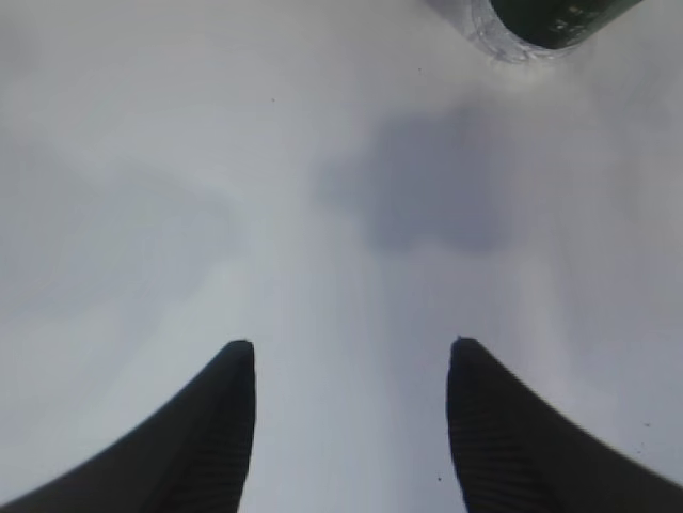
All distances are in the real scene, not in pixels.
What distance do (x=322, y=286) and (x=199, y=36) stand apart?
0.131 meters

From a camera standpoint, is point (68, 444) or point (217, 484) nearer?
point (217, 484)

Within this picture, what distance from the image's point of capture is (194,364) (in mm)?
244

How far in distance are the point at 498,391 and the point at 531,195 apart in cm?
18.2

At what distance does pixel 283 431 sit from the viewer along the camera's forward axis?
0.805 feet

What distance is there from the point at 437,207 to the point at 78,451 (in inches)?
7.84

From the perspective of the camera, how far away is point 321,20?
252 millimetres

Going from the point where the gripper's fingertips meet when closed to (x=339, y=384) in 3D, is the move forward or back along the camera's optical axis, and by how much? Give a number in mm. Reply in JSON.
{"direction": "forward", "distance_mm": 127}

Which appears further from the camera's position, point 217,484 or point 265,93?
point 265,93

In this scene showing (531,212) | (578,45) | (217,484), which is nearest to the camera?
(217,484)

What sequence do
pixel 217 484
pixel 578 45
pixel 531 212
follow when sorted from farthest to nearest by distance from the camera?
pixel 531 212
pixel 578 45
pixel 217 484

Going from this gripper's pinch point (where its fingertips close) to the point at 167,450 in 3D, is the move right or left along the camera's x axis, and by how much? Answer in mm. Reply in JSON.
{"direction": "left", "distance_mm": 27}

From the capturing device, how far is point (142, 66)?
24.6 centimetres

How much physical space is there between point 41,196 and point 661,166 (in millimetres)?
295

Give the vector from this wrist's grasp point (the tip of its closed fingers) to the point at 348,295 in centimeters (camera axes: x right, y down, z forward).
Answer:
(0.1, -0.5, 12.9)

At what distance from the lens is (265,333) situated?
0.246 m

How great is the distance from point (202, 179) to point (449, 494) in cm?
18.9

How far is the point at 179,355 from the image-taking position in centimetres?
24.3

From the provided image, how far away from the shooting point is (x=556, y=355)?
255 millimetres

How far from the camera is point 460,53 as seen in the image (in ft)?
0.839

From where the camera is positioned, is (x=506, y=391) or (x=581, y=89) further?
(x=581, y=89)

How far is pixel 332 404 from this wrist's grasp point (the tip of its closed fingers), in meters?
0.135

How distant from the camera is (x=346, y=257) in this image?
0.249 m

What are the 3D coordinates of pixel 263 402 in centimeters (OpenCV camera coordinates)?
(-3.7, 7.6, 24.5)

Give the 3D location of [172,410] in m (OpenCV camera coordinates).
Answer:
(-0.028, 0.028, 0.087)

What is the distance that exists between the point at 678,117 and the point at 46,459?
34.0 cm

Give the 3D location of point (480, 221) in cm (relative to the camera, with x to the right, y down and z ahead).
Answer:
(6.7, -0.8, 25.4)
